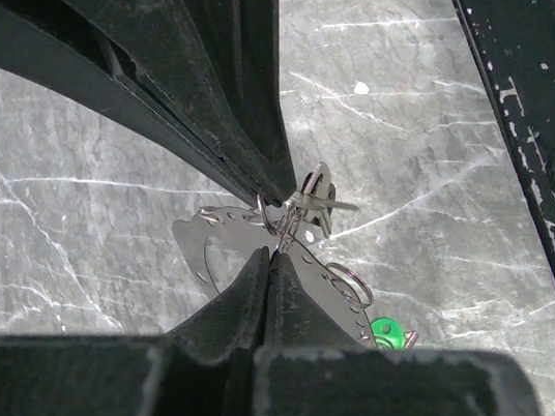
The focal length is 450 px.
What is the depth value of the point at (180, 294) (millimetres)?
The camera is separated from the point at (180, 294) by 337 millimetres.

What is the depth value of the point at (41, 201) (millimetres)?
The camera is separated from the point at (41, 201) by 408 millimetres.

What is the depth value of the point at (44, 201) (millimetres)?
The camera is separated from the point at (44, 201) by 406 millimetres.

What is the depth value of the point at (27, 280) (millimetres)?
The camera is separated from the point at (27, 280) by 401 millimetres.

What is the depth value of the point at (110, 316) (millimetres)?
The camera is separated from the point at (110, 316) by 359 millimetres.

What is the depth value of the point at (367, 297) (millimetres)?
The camera is separated from the point at (367, 297) by 279 millimetres.

